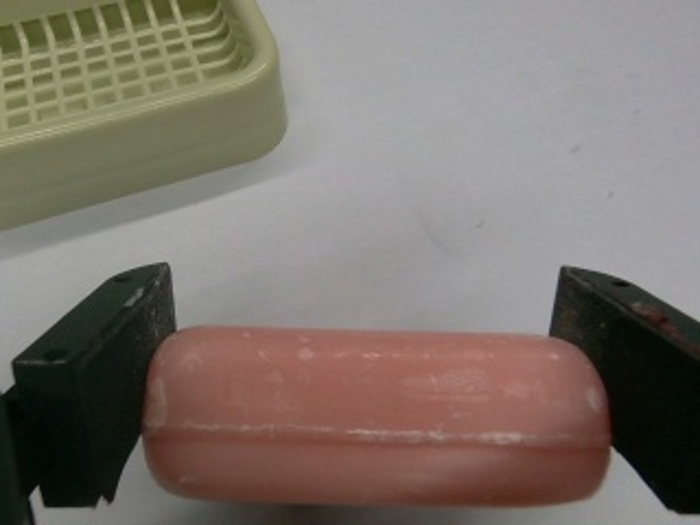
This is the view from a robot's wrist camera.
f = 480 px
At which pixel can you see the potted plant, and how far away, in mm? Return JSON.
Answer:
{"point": null, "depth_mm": null}
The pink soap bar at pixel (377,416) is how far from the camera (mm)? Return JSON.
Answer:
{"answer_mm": 74}
